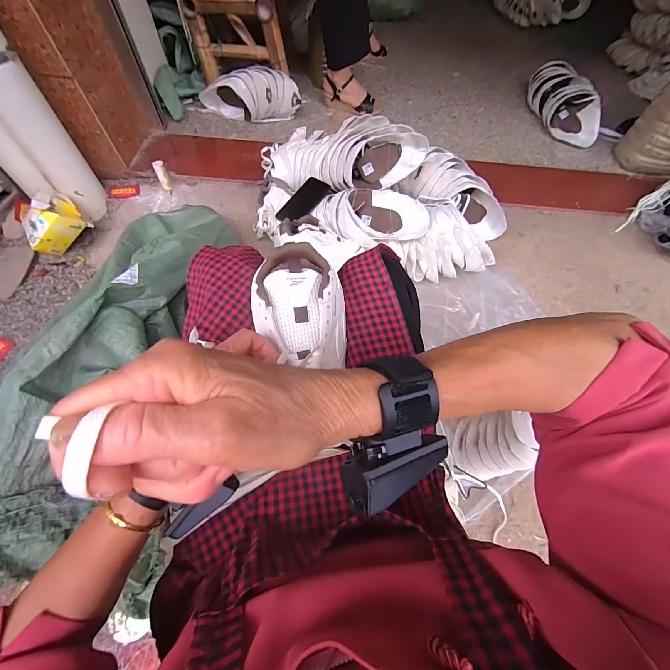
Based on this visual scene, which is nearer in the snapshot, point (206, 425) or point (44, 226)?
point (206, 425)

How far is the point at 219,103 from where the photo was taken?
109.0 centimetres

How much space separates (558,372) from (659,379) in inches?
2.34

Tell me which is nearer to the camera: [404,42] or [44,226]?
[44,226]

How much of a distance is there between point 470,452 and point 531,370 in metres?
0.614

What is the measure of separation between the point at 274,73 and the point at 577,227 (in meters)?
1.104

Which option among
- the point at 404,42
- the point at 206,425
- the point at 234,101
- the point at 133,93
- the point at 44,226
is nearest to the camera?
the point at 206,425

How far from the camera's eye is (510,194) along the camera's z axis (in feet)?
3.283

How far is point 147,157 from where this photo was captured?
992 mm

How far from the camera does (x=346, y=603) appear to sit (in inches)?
7.99

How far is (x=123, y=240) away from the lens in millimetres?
722

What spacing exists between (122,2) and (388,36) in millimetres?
1119

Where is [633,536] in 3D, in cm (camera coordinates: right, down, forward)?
(15.7, 10.6, 16.1)

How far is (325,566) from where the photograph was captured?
0.233m

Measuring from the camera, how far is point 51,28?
675 millimetres

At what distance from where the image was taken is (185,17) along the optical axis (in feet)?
3.132

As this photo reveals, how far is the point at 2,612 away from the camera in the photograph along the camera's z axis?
0.730ft

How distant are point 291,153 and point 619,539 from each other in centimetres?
95.3

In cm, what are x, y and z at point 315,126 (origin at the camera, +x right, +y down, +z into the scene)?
(-7.3, -76.2, 111.9)

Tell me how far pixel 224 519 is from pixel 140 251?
0.507 meters

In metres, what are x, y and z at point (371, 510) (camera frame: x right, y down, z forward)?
(0.021, 0.100, 0.174)

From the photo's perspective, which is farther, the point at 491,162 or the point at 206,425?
the point at 491,162

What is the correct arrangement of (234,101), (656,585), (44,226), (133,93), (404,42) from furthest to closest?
(404,42) > (234,101) > (133,93) > (44,226) > (656,585)
